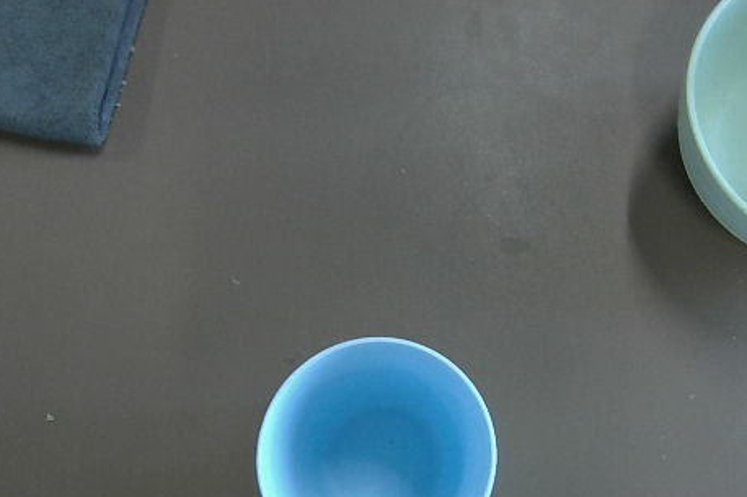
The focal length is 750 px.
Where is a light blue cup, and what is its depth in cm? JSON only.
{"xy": [379, 439], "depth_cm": 32.4}
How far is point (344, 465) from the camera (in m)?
0.322
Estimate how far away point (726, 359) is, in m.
0.335
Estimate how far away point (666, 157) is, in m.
0.355
